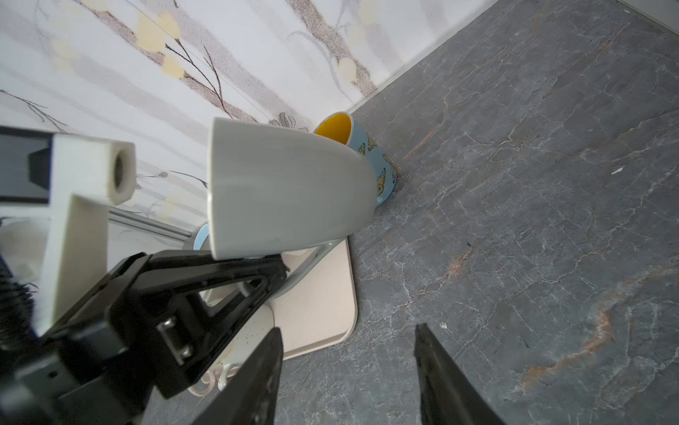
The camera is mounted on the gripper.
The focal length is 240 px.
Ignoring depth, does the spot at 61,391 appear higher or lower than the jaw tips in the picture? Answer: The spot at 61,391 is lower in the picture.
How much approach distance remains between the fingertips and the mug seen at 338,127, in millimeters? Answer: The approach-axis offset between the TCP and the mug seen at 338,127 is 273 mm.
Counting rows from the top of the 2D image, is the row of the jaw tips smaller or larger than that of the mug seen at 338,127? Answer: The row number is larger for the jaw tips.
